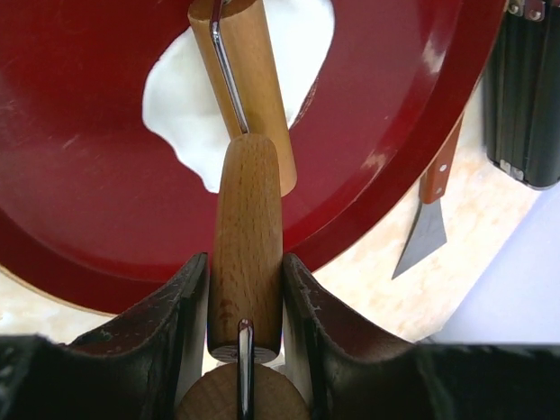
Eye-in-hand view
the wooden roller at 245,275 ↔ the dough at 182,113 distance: 4 inches
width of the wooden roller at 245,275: 1 inch
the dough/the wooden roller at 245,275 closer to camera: The wooden roller
